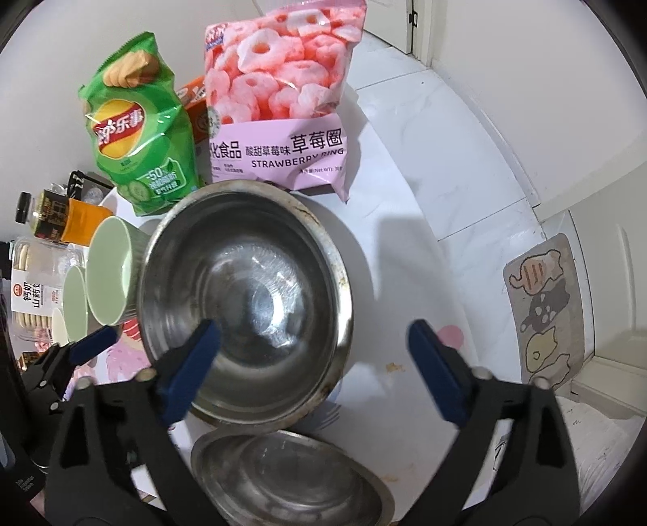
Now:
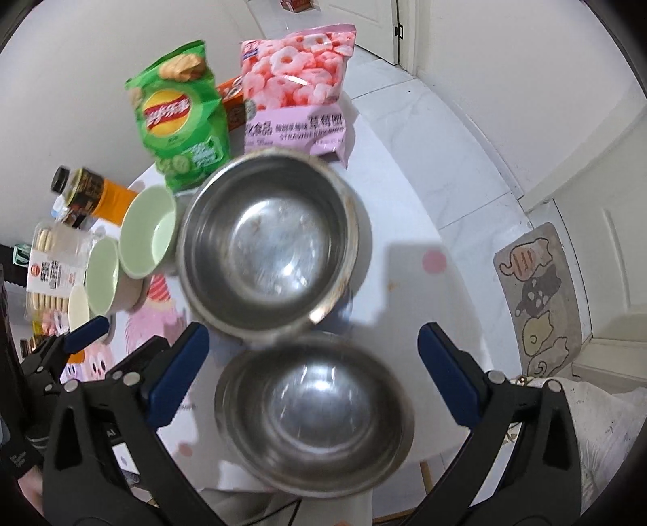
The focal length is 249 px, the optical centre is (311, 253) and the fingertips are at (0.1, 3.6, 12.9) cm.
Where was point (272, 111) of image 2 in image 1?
[240, 126]
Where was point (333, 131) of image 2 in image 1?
[328, 155]
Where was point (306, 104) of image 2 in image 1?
[287, 117]
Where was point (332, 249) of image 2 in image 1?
[318, 314]
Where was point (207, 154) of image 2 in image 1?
[167, 180]
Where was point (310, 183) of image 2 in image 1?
[290, 228]
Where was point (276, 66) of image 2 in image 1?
[246, 59]
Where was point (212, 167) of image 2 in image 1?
[174, 195]
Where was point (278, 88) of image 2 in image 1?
[248, 92]
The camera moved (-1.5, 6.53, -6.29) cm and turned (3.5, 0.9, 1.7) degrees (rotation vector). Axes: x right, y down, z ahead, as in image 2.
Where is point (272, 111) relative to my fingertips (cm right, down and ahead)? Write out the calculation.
Match in image 1: (240, 126)
Lens distortion: large, but it has little effect on this depth
With the camera's turn undone = (240, 126) rotated by (-3.5, -0.9, -1.7) degrees = (234, 146)
Disparity in x = 234 - 272 = -38 px
Pixels from centre = 234 - 311 = -77 px
Depth = (focal length * move right - pixels from centre * move ahead) / disparity = (249 * (-1.5) - (-77) * (-6.29)) / (-38) = (-373.5 - 484.33) / (-38) = -857.83 / (-38) = 22.6 cm
Right of the camera ≈ -4.1 cm
Down from the camera ≈ -14.7 cm
Offset = (right, down, depth) - fingertips = (-4.1, -14.7, 22.6) - (0.1, 3.6, 12.9) = (-4.2, -18.3, 9.7) cm
Between the fingers? no
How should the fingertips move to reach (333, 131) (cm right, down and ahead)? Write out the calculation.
Match in image 1: (328, 155)
Lens distortion: too large to triangulate
Depth ≈ 23.3 cm
Right of the camera ≈ 2.2 cm
Down from the camera ≈ -12.5 cm
Offset = (right, down, depth) - fingertips = (2.2, -12.5, 23.3) - (0.1, 3.6, 12.9) = (2.1, -16.1, 10.4) cm
Between the fingers? no
